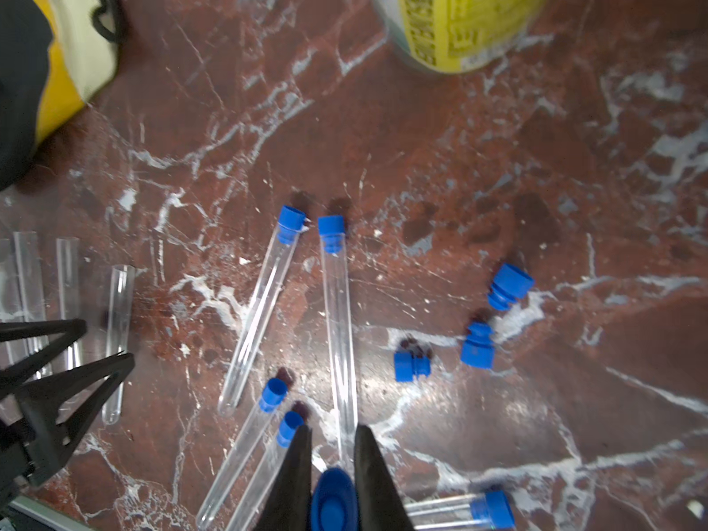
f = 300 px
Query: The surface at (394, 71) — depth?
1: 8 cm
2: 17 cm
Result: 2
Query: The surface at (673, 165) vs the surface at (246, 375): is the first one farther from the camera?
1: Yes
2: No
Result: 2
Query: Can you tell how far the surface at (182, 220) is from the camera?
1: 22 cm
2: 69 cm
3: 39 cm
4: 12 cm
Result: 1
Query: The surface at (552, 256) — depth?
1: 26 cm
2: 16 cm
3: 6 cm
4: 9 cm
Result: 2
